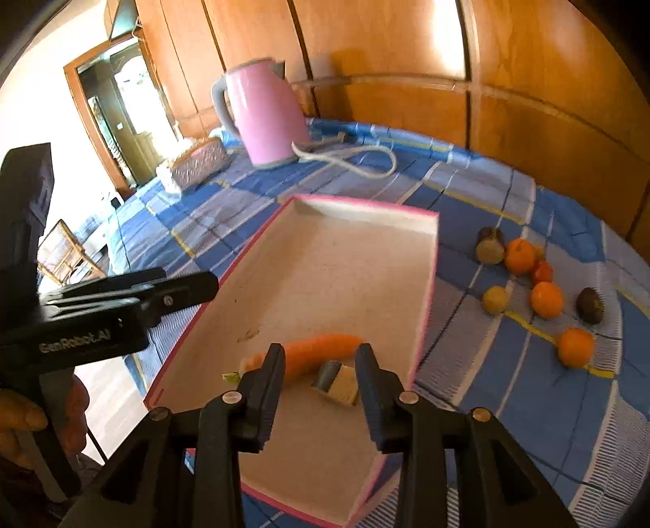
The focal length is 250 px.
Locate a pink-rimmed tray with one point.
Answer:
(427, 293)

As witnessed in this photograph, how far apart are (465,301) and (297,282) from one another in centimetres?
16.6

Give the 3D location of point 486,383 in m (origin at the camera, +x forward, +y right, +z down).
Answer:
(0.152, 0.131, 0.079)

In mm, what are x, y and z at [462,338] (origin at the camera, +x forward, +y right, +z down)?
(183, 120, 46)

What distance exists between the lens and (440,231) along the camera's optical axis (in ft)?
0.881

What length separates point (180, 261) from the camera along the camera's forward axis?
0.321 metres

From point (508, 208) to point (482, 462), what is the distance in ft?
1.130

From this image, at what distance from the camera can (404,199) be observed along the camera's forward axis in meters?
0.314

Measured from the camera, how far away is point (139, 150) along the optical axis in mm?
2656

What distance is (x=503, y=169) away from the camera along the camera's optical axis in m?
0.305

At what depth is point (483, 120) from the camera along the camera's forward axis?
11.71 inches

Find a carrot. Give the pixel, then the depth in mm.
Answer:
(321, 353), 178 mm

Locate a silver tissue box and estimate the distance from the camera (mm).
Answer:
(199,163), 503 mm

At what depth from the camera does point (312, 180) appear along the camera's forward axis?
394mm

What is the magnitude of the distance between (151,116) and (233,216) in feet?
12.320

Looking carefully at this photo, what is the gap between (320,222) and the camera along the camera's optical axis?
30.9 centimetres

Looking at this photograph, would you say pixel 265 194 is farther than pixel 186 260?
Yes

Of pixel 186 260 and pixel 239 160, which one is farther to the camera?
pixel 239 160

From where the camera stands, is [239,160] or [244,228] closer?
[244,228]

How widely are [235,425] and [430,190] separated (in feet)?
1.189

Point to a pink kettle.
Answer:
(268, 114)
